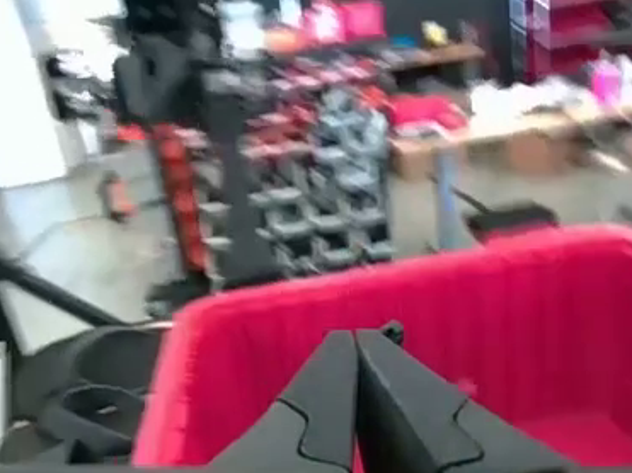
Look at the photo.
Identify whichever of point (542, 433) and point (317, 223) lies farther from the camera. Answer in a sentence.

The farther one is point (317, 223).

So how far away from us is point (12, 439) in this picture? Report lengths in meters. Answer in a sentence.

I'd estimate 0.66 m.

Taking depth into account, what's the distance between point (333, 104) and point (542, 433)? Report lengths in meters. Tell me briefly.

approx 1.81 m

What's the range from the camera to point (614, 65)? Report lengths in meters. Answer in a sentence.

It's roughly 2.35 m from the lens.

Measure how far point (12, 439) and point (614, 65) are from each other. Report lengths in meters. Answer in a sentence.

That's roughly 2.53 m.

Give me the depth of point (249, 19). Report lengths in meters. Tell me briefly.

Close to 2.15 m.

